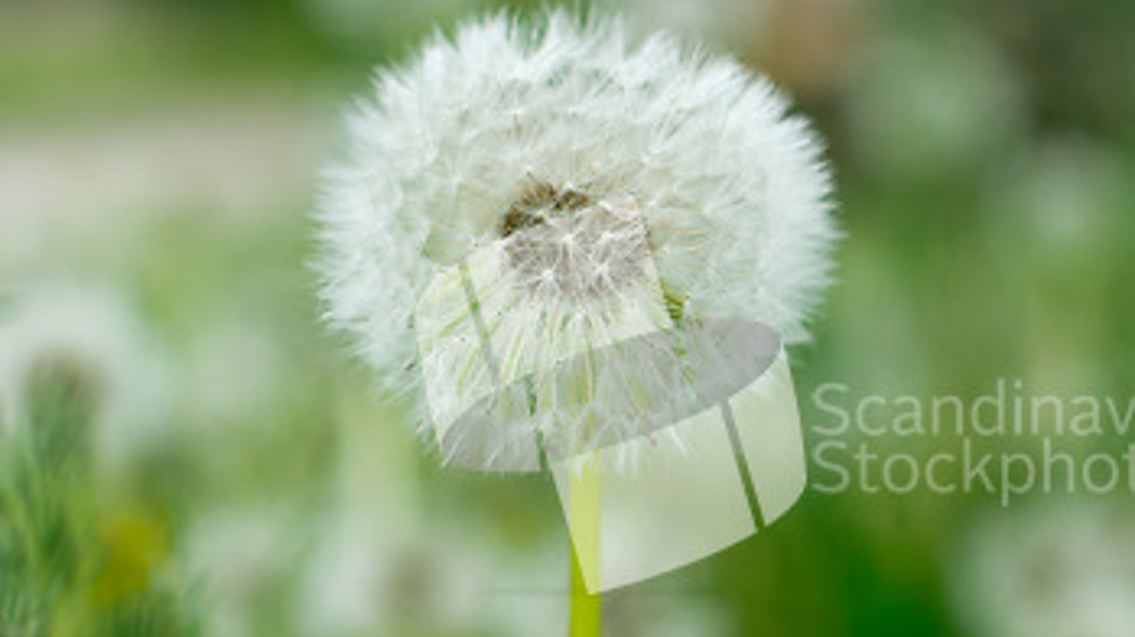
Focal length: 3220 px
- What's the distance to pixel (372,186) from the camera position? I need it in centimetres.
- 29.2 cm or so.
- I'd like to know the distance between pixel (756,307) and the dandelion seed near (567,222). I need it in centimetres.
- Just about 1.8 cm.
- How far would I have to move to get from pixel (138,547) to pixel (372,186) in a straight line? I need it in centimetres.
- Around 10.3 cm, point to point.
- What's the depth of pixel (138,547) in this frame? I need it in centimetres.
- 38.0 cm, roughly.
